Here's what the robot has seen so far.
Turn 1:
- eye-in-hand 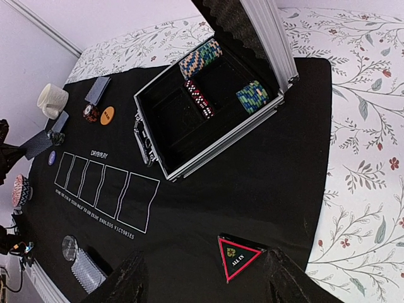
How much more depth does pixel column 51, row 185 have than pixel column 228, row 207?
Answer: 230 millimeters.
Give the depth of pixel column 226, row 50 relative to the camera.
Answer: 340 millimeters.
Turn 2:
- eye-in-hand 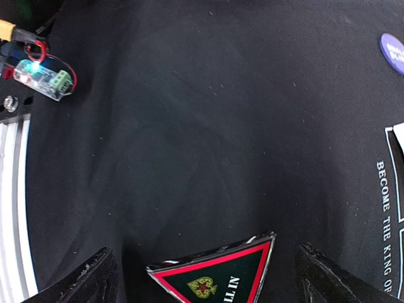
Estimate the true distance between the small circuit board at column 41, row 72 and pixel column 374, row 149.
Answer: 226 millimeters.
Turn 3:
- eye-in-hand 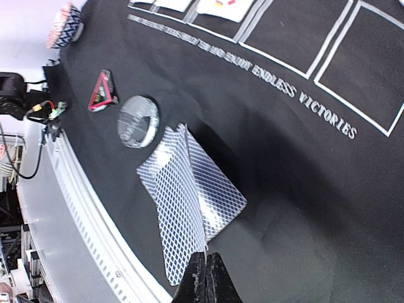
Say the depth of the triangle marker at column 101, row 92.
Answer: 278 millimeters.
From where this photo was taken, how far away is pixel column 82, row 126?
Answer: 317 millimeters.
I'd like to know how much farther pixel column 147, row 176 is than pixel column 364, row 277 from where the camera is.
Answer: 90 millimeters.
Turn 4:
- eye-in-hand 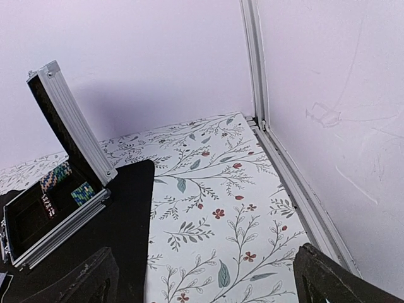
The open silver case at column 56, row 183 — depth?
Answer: 380 millimeters.
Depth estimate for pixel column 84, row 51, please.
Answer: 429 millimeters.
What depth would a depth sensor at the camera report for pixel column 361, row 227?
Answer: 195 millimeters.
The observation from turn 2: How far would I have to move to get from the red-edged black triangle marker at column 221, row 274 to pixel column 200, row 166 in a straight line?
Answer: 57 millimeters.
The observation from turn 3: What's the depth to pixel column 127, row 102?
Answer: 243 millimeters.
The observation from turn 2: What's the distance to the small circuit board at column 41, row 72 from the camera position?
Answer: 105 millimeters.
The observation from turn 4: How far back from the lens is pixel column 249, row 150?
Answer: 388 millimeters.
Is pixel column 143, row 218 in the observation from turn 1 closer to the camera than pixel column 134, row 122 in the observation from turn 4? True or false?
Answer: True.
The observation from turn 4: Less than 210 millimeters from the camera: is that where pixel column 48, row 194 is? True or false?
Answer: False.
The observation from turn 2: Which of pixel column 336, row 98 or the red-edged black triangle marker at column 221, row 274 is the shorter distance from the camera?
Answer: The red-edged black triangle marker at column 221, row 274.
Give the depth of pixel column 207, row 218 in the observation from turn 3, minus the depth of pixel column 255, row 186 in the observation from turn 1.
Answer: -115 millimeters.
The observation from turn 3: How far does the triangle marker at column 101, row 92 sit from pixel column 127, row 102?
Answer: 71 millimeters.
